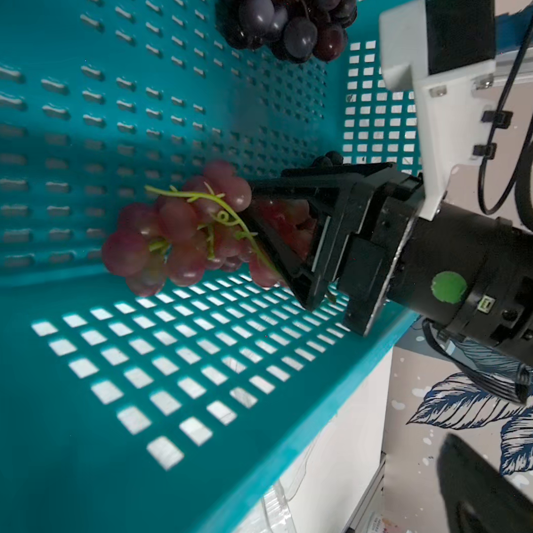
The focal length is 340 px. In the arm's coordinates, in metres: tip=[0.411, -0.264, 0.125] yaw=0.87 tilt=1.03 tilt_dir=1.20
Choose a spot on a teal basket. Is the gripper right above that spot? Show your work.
Teal basket: at (70, 466)
Going straight down, the gripper lands at: (219, 425)
Error right in the image ≈ -0.036 m
Error up in the image ≈ 0.007 m (measured parallel to the ground, though from here the point appears below the landing spot)
Image right, in the arm's axes = (cos(yaw), sin(yaw)) = (cos(0.87), sin(0.87)) = (0.645, 0.764)
Image up, in the arm's axes = (-sin(yaw), cos(yaw)) = (-0.764, 0.645)
Move = error right * image right + error up * image up = -0.036 * (0.645, 0.764) + 0.007 * (-0.764, 0.645) = (-0.029, -0.023) m
Target = tip + move = (0.411, -0.264) + (-0.029, -0.023) = (0.382, -0.287) m
Length of the move = sqrt((-0.029)^2 + (-0.023)^2) = 0.037 m
Lined up (within 0.02 m)? 0.037 >= 0.02, so no
